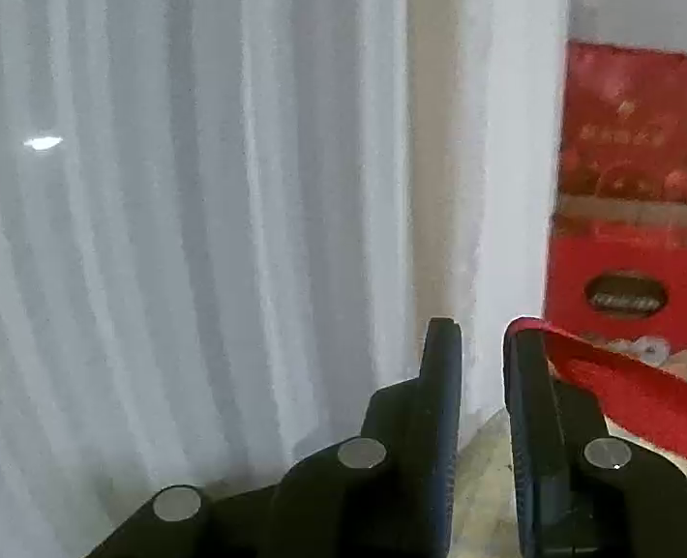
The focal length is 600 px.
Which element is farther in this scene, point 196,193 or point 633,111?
point 633,111

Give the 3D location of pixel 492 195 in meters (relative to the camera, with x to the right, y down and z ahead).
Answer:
(0.118, -0.066, 0.461)

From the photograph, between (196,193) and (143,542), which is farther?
(196,193)

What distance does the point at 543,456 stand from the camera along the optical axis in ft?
0.278

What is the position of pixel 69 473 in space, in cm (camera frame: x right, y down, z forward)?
(-17.9, 12.6, 33.8)

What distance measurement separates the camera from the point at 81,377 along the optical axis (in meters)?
0.329

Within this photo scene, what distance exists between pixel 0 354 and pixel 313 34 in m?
0.276

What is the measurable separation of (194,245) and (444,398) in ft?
0.968

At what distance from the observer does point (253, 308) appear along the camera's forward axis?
42.5 centimetres

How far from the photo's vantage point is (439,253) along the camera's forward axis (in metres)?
0.473

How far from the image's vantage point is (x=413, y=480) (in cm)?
8.7

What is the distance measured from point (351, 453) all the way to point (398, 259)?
385 mm

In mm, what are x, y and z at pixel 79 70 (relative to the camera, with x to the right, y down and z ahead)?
(-142, -100, 276)

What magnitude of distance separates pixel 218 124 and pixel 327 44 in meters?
0.092

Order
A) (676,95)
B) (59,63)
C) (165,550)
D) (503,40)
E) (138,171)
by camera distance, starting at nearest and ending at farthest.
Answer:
(165,550), (59,63), (138,171), (503,40), (676,95)

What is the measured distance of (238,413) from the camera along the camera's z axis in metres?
0.437

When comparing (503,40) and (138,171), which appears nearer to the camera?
(138,171)

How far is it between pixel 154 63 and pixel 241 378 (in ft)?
0.748

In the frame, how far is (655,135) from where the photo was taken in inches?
27.57

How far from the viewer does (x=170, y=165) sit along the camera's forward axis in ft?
1.111

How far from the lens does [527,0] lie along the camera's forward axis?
448 millimetres

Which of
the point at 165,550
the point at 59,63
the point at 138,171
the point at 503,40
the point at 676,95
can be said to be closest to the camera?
the point at 165,550

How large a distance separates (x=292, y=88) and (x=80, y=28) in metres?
0.150
